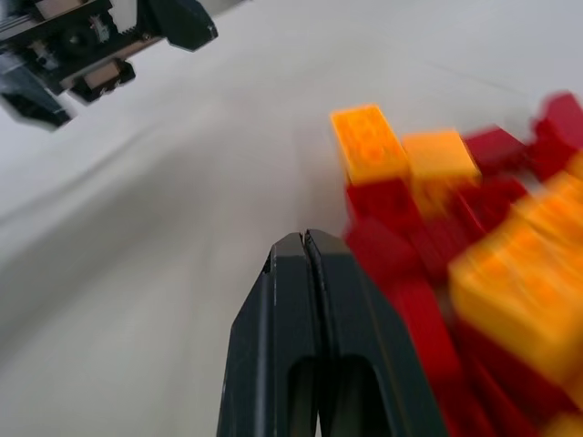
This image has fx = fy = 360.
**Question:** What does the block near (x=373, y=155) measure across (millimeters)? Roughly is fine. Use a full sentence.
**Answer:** The true width of the block near (x=373, y=155) is 30mm.

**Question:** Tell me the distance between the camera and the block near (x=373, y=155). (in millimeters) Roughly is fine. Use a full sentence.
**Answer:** Along the camera's viewing axis, the block near (x=373, y=155) is 187mm out.

